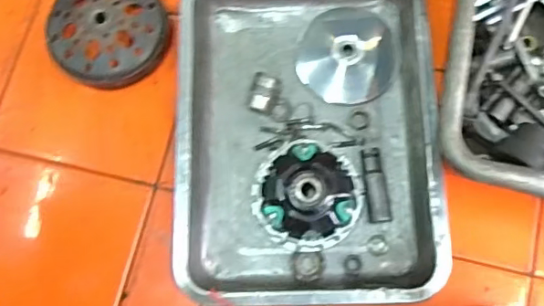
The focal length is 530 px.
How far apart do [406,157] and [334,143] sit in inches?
3.07

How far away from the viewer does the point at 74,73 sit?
23.27 inches

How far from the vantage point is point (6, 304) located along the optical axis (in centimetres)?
56.8

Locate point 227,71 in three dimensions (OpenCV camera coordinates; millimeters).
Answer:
(-49, -91, 597)

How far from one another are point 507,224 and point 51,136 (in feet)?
1.759

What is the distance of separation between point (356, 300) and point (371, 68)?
25.4cm

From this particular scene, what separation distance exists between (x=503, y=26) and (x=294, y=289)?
1.156ft

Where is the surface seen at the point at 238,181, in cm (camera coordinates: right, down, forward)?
(-3.4, 3.0, 56.3)

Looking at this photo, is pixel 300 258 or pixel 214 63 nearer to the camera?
pixel 300 258

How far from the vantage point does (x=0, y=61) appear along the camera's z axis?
25.59 inches

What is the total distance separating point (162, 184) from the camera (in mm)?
582

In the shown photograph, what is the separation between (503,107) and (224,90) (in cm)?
30.2

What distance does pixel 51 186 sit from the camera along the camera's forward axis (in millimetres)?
593

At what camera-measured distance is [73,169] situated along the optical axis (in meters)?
0.599

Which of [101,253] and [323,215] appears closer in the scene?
[323,215]

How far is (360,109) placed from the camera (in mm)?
577

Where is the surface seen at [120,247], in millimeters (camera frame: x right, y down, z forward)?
(-163, 103, 590)

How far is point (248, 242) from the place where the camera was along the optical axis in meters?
0.549

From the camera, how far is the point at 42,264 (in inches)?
22.96

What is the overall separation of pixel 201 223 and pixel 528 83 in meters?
0.373

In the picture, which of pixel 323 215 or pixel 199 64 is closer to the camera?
pixel 323 215
